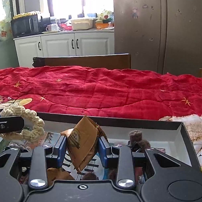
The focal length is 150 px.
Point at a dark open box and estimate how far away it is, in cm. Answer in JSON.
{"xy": [182, 131], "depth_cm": 18.5}
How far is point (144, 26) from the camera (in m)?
1.021
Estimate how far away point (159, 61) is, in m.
1.127
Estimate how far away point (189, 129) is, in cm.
21.9
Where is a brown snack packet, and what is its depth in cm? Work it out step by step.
Position in the image: (83, 143)
Endpoints: (68, 153), (102, 130)
Apparent size = sqrt((102 - 68)^2 + (153 - 130)^2) = 41 px
Real size: about 3.8 cm
Depth = focal length * real size / apparent size = 150 * 3.8 / 41 = 13.9 cm
